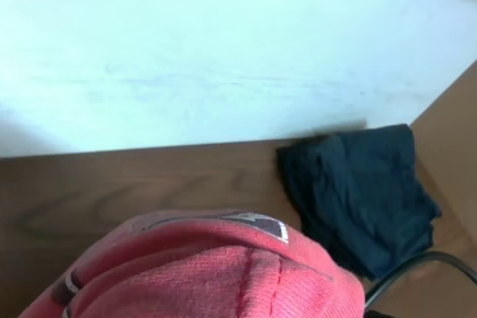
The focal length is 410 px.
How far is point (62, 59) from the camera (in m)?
0.46
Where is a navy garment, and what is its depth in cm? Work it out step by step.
Position in the image: (364, 204)
Endpoints: (339, 134), (388, 272)
Size in the image = √((388 − 339)² + (272 − 134)²) = 146 px
True size ≈ 26.0 cm
Depth = focal length × true size ÷ size in the image = 410 × 26.0 ÷ 146 = 73.0 cm
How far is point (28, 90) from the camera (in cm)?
47.9
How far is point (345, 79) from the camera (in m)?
0.73
